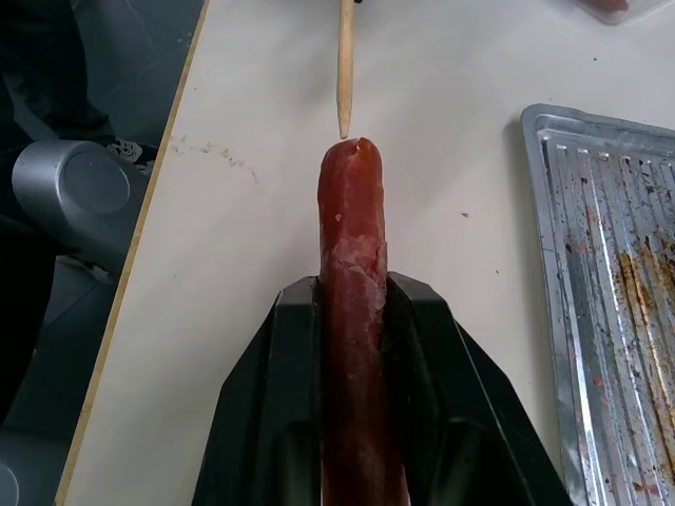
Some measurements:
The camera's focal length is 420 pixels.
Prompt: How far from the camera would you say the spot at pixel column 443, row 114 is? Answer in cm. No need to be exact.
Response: From the viewpoint of this photo, the spot at pixel column 443, row 114 is 24 cm away.

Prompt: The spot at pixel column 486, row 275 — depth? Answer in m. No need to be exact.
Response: The spot at pixel column 486, row 275 is at a depth of 0.20 m.

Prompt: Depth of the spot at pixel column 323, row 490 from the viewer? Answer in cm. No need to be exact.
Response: Seen from the camera, the spot at pixel column 323, row 490 lies at a depth of 7 cm.

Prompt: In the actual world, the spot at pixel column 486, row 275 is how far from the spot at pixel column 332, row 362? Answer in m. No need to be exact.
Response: distance from the spot at pixel column 486, row 275 to the spot at pixel column 332, row 362 is roughly 0.14 m

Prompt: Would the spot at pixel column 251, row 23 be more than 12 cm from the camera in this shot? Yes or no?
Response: yes

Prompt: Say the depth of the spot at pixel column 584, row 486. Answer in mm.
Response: The spot at pixel column 584, row 486 lies at roughly 158 mm from the camera.

